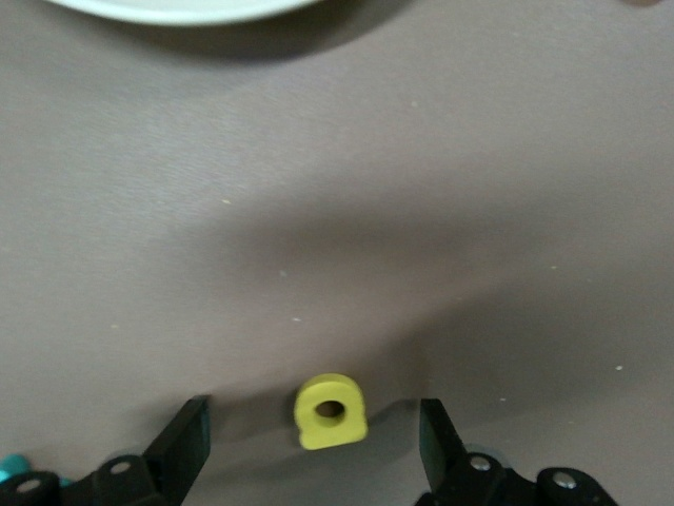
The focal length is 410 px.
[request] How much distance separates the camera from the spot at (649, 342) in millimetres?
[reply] about 160 mm
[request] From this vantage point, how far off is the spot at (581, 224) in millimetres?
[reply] about 151 mm
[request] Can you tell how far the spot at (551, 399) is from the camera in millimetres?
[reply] about 160 mm
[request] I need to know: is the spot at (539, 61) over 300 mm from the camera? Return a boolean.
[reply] false
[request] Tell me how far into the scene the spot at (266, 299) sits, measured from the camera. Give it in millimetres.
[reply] about 147 mm
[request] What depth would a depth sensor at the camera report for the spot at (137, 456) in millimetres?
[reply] about 111 mm
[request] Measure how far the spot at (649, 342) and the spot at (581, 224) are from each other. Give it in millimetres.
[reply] about 57 mm
